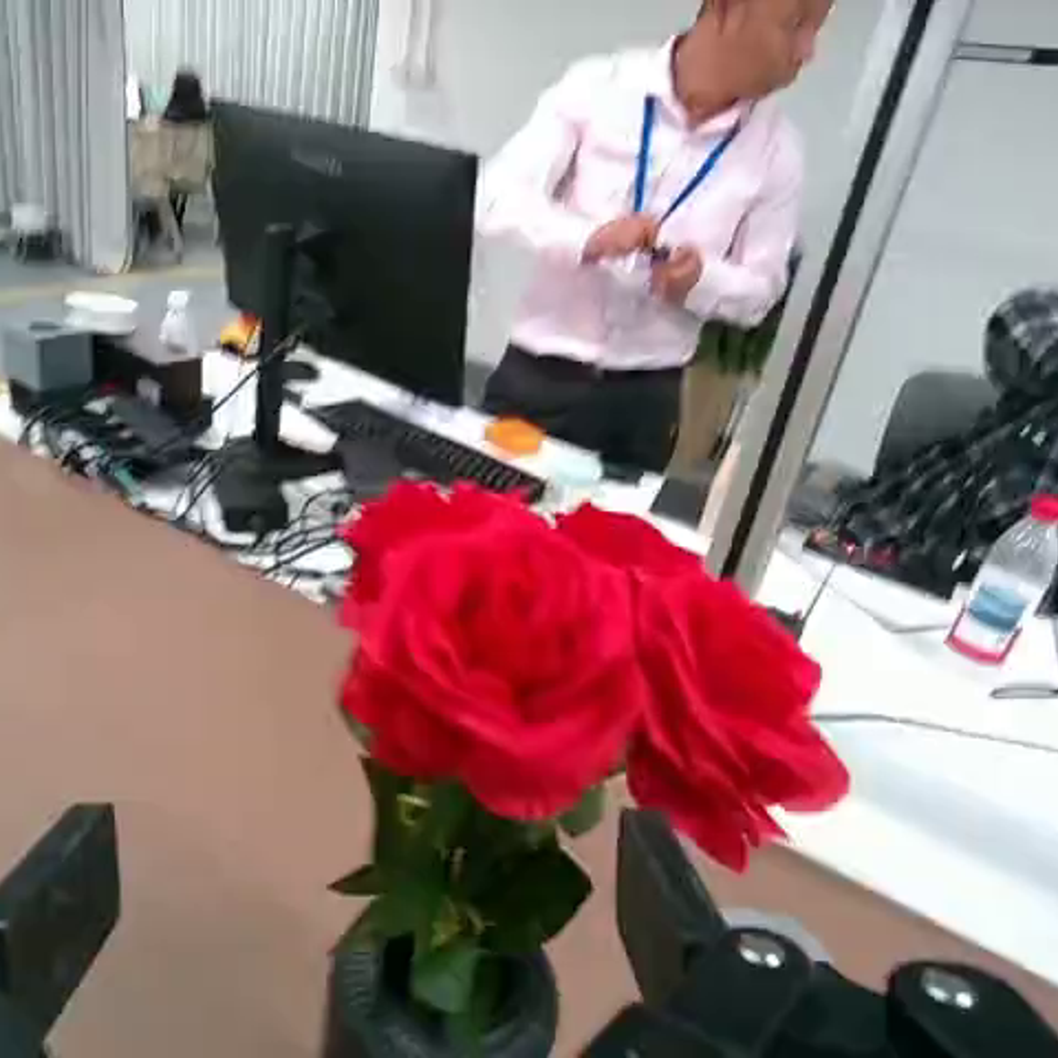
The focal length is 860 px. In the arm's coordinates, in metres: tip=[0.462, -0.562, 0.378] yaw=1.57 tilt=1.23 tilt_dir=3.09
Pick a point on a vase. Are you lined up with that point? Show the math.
Vase: at (373, 1019)
Where the gripper would land if lowered straight down: below the picture
Error right in the picture ≈ 0.018 m
Error up in the picture ≈ 0.107 m
Picture right, in the arm's axes = (cos(yaw), sin(yaw)) = (cos(1.57), sin(1.57)) = (0.001, 1.000)
Picture up, in the arm's axes = (-sin(yaw), cos(yaw)) = (-1.000, 0.001)
Move = error right * picture right + error up * picture up = 0.018 * (0.001, 1.000) + 0.107 * (-1.000, 0.001) = (-0.107, 0.018) m
Goal = tip + move = (0.462, -0.562) + (-0.107, 0.018) = (0.355, -0.544) m
Distance to move = sqrt((-0.107)^2 + 0.018^2) = 0.109 m
Lined up (within 0.02 m)? 0.109 >= 0.02, so no
